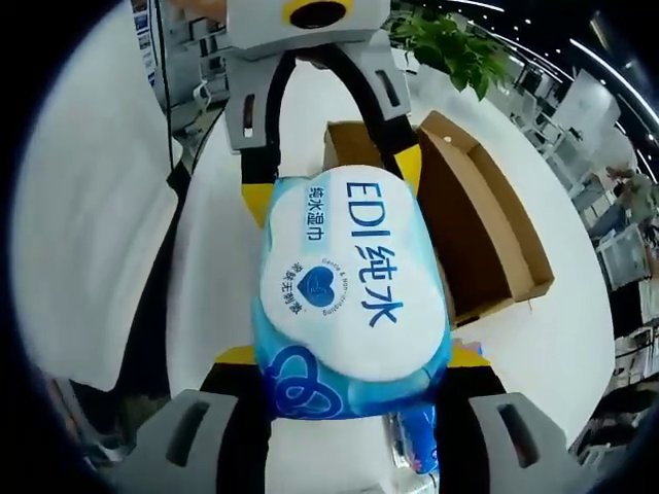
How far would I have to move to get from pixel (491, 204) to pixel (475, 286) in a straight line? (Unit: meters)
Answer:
Just about 0.143 meters.
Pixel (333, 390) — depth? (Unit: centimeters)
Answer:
Somewhere near 6.8 centimeters.
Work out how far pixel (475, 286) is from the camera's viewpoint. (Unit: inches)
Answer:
About 9.1 inches from the camera.
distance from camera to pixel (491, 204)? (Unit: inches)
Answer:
The camera is 11.0 inches from pixel (491, 204).
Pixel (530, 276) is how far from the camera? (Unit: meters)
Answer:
I'd say 0.247 meters.
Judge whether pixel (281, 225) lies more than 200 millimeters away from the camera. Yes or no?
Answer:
no
